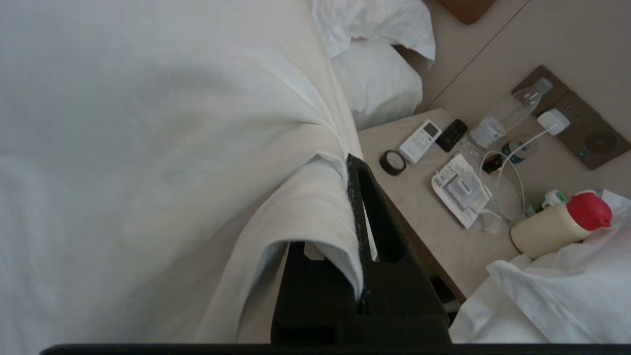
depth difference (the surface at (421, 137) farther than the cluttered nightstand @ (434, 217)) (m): 0.140
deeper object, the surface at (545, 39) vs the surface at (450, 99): surface at (450, 99)
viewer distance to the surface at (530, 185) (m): 0.926
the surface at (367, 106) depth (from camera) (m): 0.752
